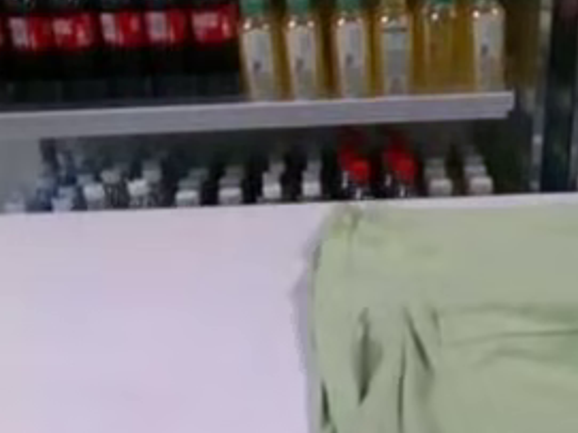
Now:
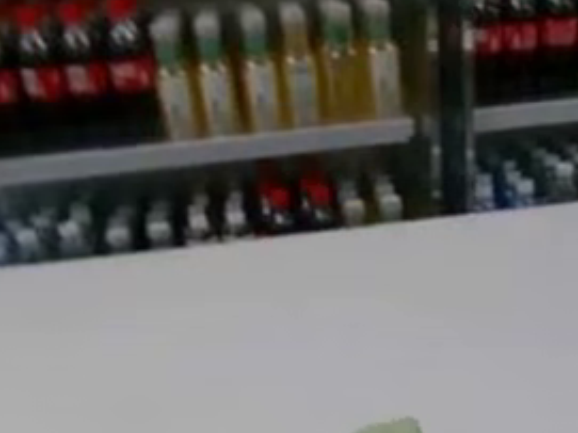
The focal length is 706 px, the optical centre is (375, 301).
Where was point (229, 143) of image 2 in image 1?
[311, 107]
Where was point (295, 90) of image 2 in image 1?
[387, 52]
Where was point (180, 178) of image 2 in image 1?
[257, 143]
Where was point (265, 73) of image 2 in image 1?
[356, 32]
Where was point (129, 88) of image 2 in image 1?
[209, 39]
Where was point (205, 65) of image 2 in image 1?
[292, 19]
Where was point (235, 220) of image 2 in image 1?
[311, 191]
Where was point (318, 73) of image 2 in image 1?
[414, 35]
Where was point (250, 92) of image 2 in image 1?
[338, 52]
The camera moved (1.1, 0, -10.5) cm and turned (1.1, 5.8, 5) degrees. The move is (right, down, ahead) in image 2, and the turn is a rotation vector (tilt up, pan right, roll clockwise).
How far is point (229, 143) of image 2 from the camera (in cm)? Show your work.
In image 1: (311, 107)
Lens distortion: small
With the camera's turn undone = (311, 107) rotated by (-1.1, -5.8, -5) degrees = (222, 128)
Shift in y = 128 - 143 = -15 px
Pixels from centre = 128 - 301 = -173 px
Depth = (focal length * move down - pixels from centre * move ahead) / shift = (706 * 0 - (-173) * (-10.5)) / (-15) = (0 - 1816.5) / (-15) = -1816.5 / (-15) = 121.1 cm
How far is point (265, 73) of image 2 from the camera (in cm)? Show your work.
In image 1: (356, 32)
Lens distortion: small
With the camera's turn undone = (356, 32) rotated by (-1.1, -5.8, -5) degrees = (262, 51)
Shift in y = 51 - 73 = -22 px
Pixels from centre = 51 - 301 = -250 px
Depth = (focal length * move down - pixels from centre * move ahead) / shift = (706 * 0 - (-250) * (-10.5)) / (-22) = (0 - 2625) / (-22) = -2625 / (-22) = 119.3 cm
